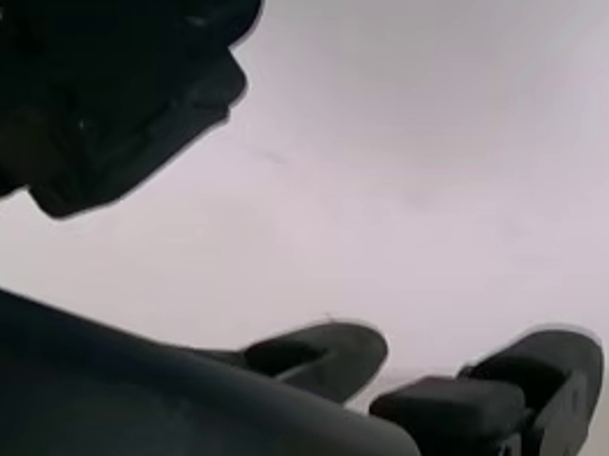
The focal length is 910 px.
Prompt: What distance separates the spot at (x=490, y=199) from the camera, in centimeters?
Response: Around 41.2 cm.

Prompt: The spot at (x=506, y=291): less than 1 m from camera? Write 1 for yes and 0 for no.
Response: 1

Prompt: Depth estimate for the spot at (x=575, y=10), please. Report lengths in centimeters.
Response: That's 30.4 cm.

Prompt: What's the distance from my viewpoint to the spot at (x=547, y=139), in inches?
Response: That's 14.6 in.

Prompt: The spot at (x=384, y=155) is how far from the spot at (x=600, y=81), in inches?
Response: approx 3.7 in

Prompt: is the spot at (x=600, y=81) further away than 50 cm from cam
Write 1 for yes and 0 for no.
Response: 0

